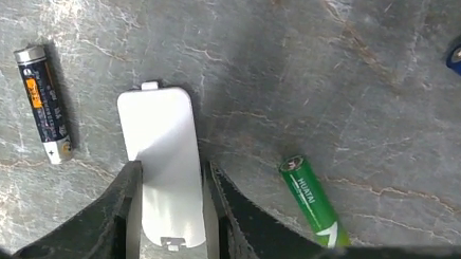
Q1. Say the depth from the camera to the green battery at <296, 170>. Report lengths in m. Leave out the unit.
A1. 0.140

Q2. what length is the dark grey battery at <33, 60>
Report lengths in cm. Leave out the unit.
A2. 4.2

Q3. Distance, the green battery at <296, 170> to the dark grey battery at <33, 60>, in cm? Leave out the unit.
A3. 9.6

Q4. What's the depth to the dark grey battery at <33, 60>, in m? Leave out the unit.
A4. 0.138

